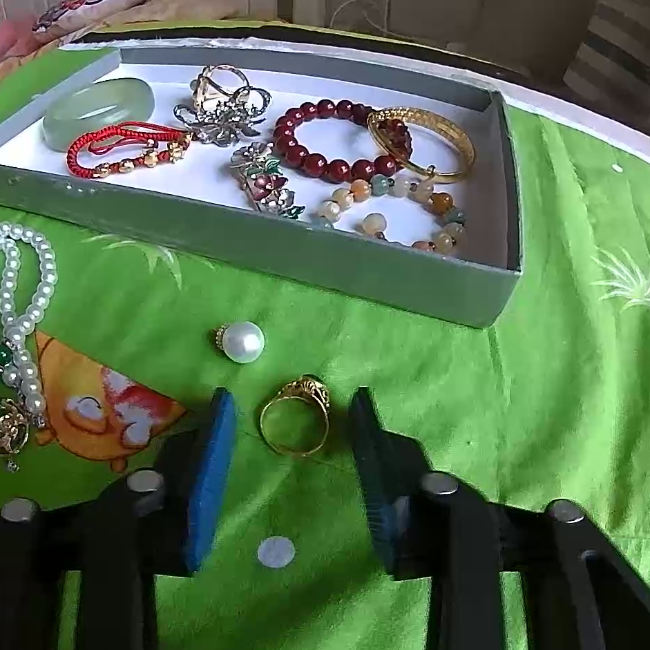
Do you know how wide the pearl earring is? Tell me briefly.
roughly 0.7in

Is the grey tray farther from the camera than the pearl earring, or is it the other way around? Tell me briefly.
The grey tray sits farther back.

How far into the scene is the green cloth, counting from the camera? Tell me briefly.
Depth: 5.1in.

